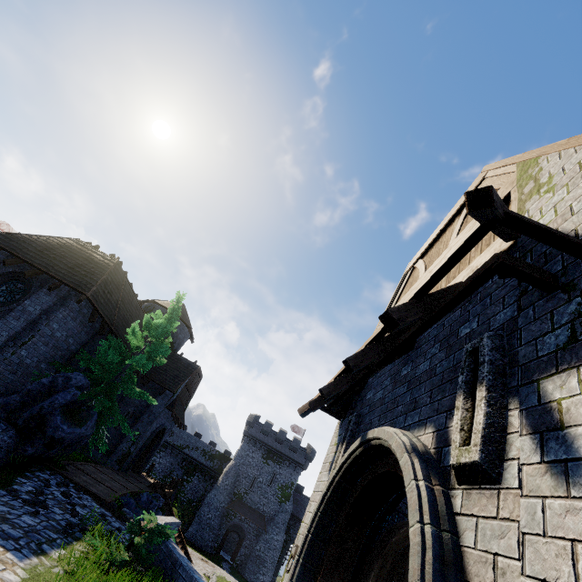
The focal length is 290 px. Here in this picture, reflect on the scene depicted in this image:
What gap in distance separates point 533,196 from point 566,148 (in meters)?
0.54

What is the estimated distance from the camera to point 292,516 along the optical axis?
4306 cm

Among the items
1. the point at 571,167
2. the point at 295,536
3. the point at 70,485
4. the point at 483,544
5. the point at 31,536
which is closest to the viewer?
the point at 483,544

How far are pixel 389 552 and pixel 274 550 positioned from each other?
45230 mm

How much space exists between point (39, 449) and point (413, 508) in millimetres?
13899

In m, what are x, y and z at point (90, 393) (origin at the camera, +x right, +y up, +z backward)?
(-9.06, -4.62, -13.15)

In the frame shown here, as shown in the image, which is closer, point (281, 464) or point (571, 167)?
point (571, 167)

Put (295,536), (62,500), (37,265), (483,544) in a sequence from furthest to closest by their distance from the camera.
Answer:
(295,536)
(37,265)
(62,500)
(483,544)

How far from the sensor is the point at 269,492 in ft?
137

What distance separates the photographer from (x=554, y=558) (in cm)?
144

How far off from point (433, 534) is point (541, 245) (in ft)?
8.66

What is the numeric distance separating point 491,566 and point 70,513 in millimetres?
11224

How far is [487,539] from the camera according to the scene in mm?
1876

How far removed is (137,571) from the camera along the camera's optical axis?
22.9 feet

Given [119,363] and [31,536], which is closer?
[31,536]

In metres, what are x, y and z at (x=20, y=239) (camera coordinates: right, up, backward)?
(-14.11, 2.68, -15.18)

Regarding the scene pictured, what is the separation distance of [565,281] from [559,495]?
4.99 ft

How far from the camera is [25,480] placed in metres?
9.28

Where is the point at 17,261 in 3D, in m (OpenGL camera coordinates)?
(-13.10, 1.42, -13.95)

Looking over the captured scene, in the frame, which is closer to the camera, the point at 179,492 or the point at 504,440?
the point at 504,440

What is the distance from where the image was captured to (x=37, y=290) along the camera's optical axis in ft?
45.2

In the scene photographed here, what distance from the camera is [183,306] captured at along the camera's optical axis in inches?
1190

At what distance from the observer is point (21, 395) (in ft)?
37.1
